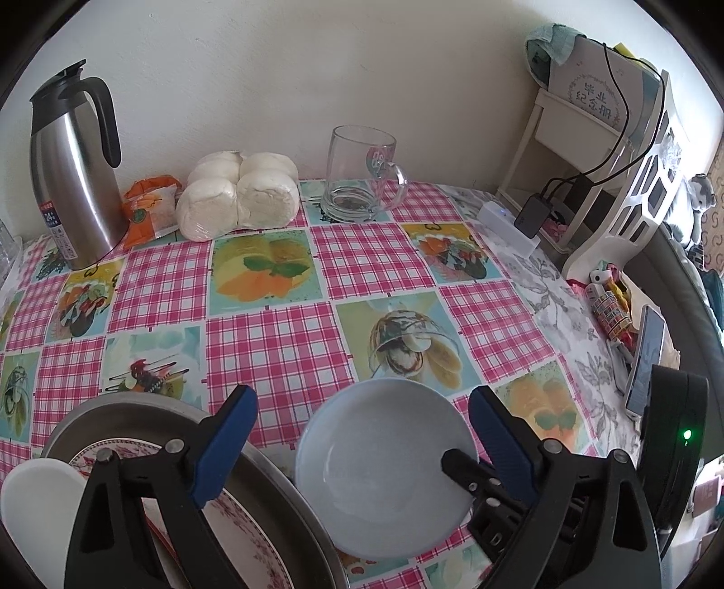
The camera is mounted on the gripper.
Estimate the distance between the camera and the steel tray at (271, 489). ~118 mm.
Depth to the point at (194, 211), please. ~252 mm.
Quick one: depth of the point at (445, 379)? ~242 mm.
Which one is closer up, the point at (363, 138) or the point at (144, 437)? The point at (144, 437).
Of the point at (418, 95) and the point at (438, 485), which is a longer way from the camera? The point at (418, 95).
